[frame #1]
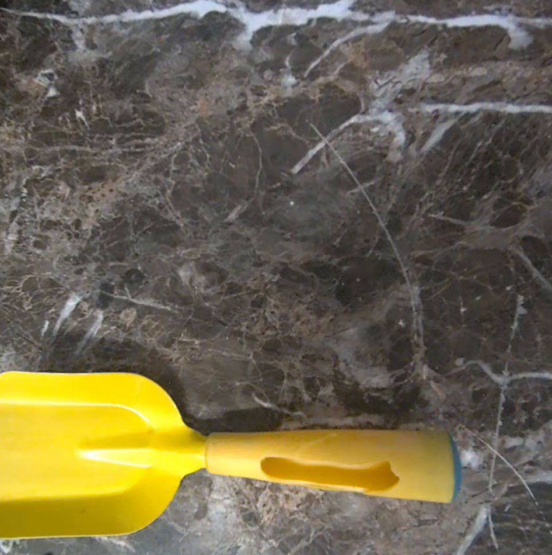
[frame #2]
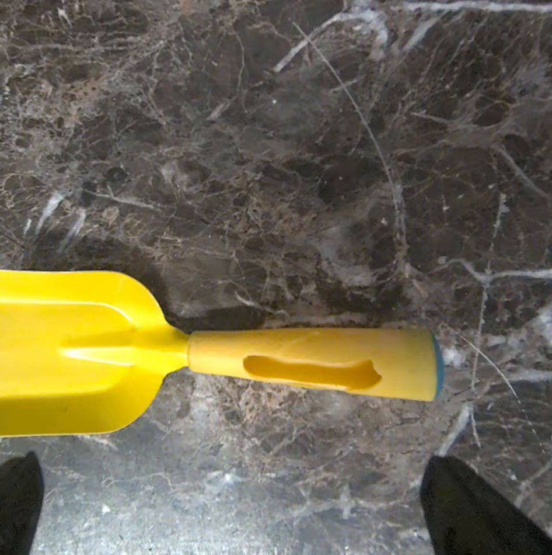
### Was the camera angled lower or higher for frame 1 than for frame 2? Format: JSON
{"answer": "higher"}

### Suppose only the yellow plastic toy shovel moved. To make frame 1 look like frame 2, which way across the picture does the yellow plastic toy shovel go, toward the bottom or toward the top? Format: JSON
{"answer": "toward the top"}

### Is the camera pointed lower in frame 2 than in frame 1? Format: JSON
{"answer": "yes"}

